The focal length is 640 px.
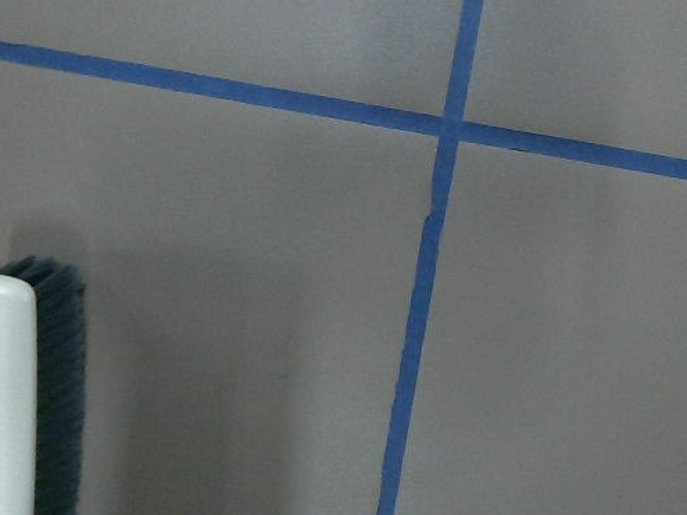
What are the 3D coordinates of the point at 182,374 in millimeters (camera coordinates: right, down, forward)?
(-81, 59, 332)

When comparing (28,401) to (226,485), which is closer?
(28,401)

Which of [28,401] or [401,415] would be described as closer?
[28,401]

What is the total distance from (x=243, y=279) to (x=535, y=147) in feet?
0.531

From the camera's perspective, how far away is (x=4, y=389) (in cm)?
29.1

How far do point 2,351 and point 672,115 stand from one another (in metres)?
0.335

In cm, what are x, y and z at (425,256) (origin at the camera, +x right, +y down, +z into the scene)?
(4.2, -0.1, 32.3)

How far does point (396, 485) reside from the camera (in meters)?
0.328

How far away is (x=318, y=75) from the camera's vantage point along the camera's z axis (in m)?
0.323

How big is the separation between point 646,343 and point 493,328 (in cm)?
7.8

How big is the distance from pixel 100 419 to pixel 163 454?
0.036 meters

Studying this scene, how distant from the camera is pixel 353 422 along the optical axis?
1.077 feet

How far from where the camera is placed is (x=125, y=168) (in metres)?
0.330

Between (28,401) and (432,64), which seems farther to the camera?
(432,64)

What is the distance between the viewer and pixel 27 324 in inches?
11.58

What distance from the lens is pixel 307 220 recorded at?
32.6cm

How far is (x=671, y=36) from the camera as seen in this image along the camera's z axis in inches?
12.31

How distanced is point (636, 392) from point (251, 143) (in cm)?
23.2

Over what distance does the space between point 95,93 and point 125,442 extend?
0.580ft

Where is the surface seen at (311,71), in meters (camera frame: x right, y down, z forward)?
(-0.016, -0.094, 0.323)

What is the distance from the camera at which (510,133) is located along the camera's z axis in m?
0.319
